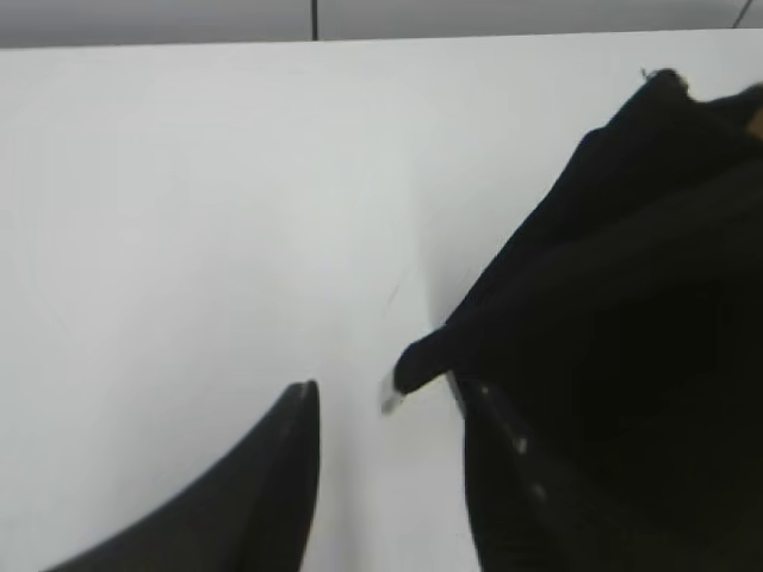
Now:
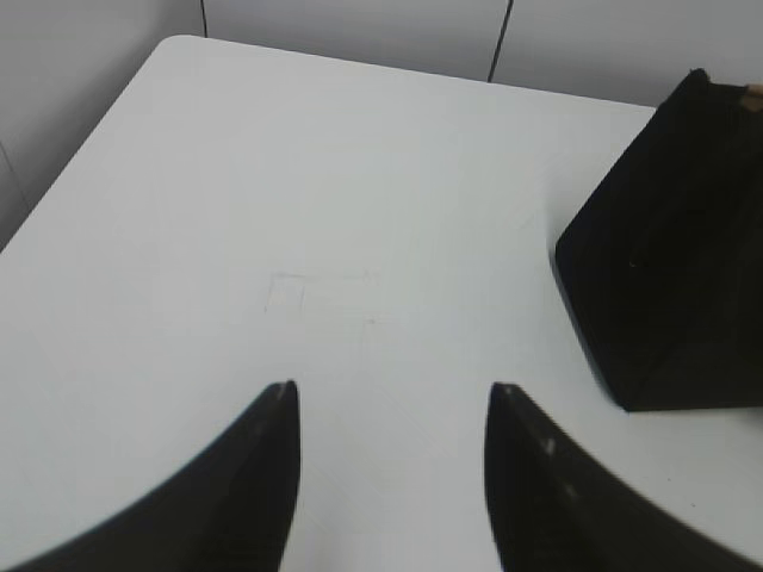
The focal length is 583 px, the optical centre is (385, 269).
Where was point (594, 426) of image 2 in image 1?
out of view
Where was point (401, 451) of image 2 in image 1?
out of view
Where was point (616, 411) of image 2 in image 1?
out of view
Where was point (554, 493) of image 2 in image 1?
on the gripper
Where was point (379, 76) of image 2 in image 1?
out of view
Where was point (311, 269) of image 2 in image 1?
out of view
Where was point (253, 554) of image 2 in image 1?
on the gripper
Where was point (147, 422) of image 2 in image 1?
out of view
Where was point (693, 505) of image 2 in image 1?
out of view
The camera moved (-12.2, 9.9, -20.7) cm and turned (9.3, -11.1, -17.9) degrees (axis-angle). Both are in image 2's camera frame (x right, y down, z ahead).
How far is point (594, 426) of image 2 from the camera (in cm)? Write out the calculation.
Same point in image 1: out of view, so can't triangulate
Depth by eye: about 36.3 cm
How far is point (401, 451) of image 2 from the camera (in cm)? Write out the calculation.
Same point in image 1: out of view, so can't triangulate
Depth by eye: about 33.3 cm
